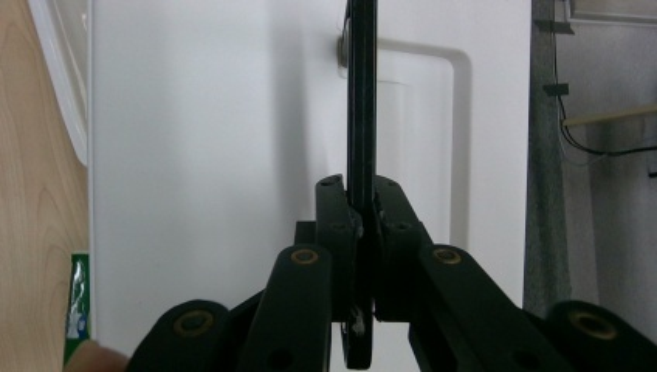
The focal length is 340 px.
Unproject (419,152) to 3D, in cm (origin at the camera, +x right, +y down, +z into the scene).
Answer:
(4.5, -1.6, 16.5)

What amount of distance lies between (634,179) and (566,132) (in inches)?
18.84

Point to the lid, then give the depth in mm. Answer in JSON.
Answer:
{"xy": [216, 155], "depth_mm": 121}

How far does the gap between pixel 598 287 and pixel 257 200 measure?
178.5 cm

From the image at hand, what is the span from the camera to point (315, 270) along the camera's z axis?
0.066 meters

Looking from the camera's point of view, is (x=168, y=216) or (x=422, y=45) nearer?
(x=168, y=216)

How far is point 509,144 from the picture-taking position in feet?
0.586

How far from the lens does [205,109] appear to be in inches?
4.65

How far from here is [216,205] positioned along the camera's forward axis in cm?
12.2

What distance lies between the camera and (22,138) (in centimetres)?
25.7

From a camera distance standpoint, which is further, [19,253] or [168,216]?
[19,253]

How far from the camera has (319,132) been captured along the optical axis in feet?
0.464

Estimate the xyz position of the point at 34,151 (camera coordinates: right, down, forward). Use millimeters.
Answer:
(-228, -27, 260)

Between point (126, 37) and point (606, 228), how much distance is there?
1.825 m

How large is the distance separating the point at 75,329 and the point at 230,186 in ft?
0.811

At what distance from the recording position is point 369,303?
8.4 centimetres

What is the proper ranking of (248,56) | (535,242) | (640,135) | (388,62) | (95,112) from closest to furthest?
(95,112) → (248,56) → (388,62) → (535,242) → (640,135)

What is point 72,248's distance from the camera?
0.879 ft
